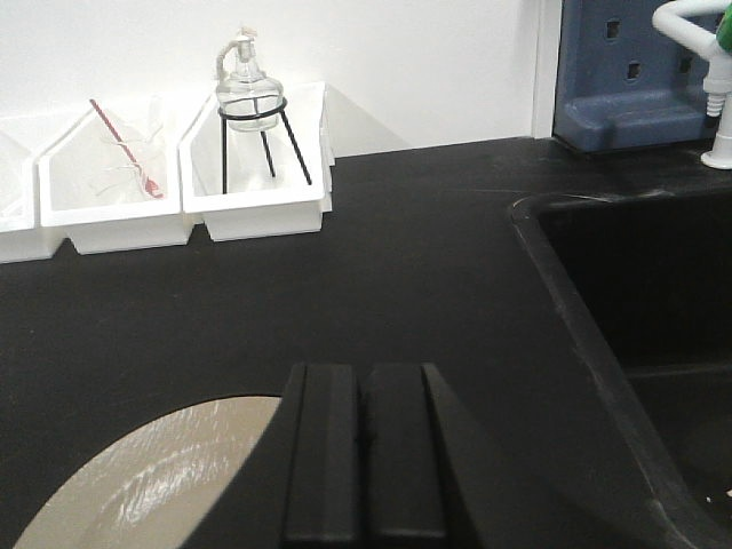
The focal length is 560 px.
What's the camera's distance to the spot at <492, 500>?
0.074 meters
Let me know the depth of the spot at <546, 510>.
0.071 meters
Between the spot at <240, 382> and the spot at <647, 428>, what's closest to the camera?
the spot at <647, 428>
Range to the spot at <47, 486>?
0.403 meters
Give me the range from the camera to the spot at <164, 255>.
0.647 meters
